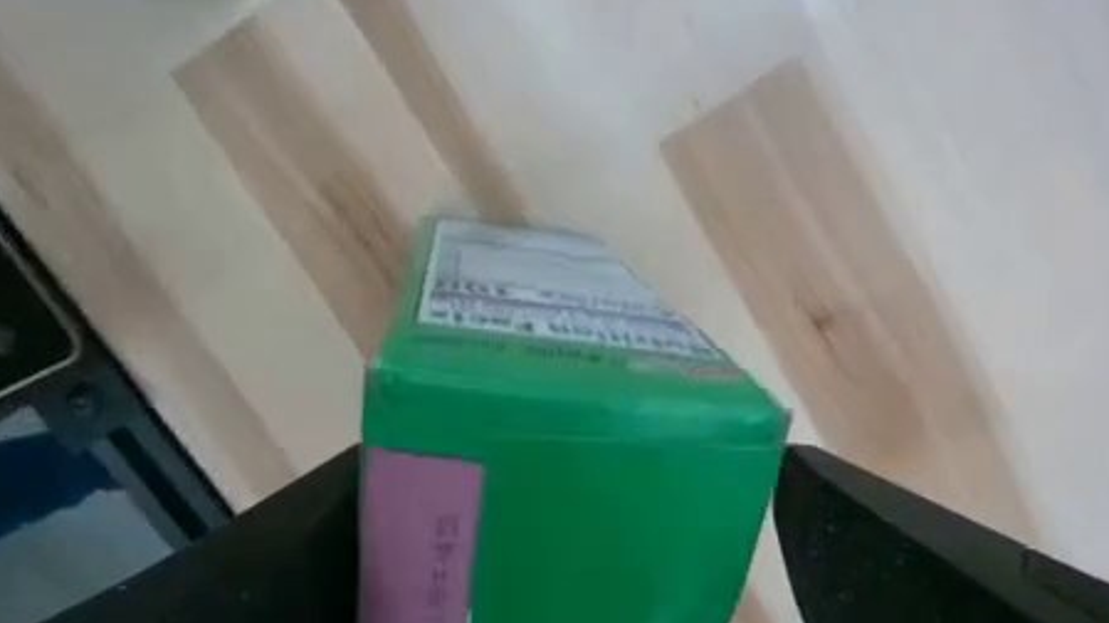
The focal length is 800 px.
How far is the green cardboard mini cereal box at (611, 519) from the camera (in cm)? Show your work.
Actual size: about 3.9 cm
Endpoints: (358, 496), (759, 533)
Size in the image = sqrt((759 - 358)^2 + (533 - 496)^2) = 403 px
Depth = focal length * actual size / size in the image = 800 * 3.9 / 403 = 7.7 cm
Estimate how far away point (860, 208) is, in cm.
18.8
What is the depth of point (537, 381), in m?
0.074
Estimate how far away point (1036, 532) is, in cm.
20.8
